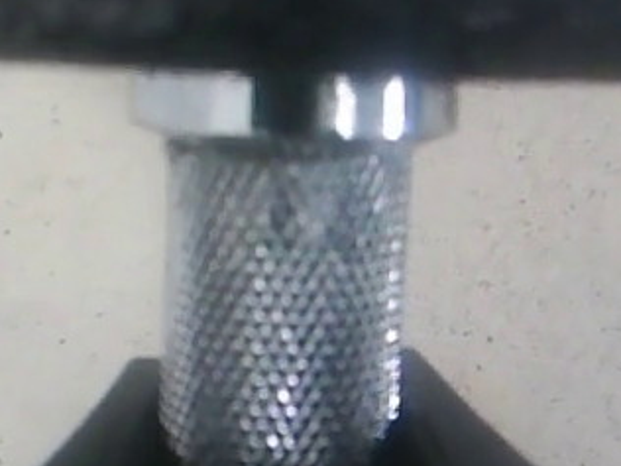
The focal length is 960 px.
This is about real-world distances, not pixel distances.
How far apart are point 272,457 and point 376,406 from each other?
1.2cm

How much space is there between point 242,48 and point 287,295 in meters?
0.034

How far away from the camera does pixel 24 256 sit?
0.844 ft

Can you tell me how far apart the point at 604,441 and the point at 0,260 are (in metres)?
0.157

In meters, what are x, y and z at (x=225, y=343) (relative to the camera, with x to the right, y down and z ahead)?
(-0.008, 0.011, 0.095)

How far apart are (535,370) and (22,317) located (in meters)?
0.129

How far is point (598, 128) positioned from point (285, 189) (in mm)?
160

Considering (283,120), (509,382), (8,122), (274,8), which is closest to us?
(274,8)

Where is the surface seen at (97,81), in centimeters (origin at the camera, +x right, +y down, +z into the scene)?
(-6.2, -4.4, 27.6)

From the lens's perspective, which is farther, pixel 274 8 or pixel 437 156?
pixel 437 156

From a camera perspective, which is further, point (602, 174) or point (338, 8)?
point (602, 174)

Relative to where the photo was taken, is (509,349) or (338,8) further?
(509,349)

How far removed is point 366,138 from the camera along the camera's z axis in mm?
91

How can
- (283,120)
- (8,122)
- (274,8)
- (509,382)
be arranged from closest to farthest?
1. (274,8)
2. (283,120)
3. (509,382)
4. (8,122)

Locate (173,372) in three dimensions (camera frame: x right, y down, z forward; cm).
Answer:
(-1.4, 1.5, 10.1)

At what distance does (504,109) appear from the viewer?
0.789 feet

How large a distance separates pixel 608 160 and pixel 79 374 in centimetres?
13.8

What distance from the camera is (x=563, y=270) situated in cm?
22.3

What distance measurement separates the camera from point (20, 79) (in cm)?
28.3

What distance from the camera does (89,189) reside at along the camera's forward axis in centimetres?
26.2

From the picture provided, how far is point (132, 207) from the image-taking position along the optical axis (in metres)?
0.257

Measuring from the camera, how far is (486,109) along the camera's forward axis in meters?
0.242

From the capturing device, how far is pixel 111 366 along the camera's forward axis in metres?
0.240
